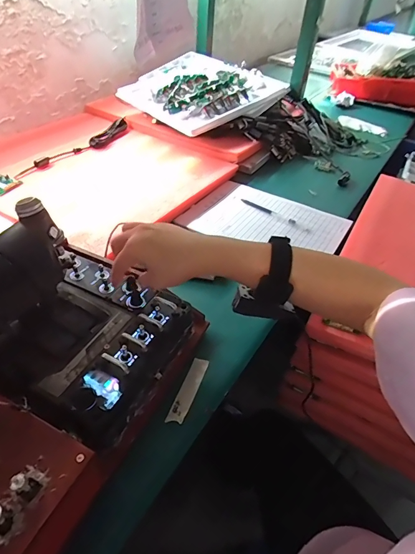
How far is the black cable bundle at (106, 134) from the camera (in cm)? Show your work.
Edge pixels: (89, 147), (126, 121)
Real span across the line of sight ~ 11.0 cm
Span in pixels = sqrt((126 - 89)**2 + (147 - 121)**2) = 45 px
Focal length ~ 370 px
Distance = focal length * real span / span in pixels = 370 * 11.0 / 45 = 90.4 cm
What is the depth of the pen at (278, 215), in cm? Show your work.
Edge pixels: (241, 198), (310, 231)
Real span across the line of sight ~ 15.4 cm
Span in pixels = sqrt((310 - 241)**2 + (231 - 198)**2) = 76 px
Distance = focal length * real span / span in pixels = 370 * 15.4 / 76 = 75.0 cm
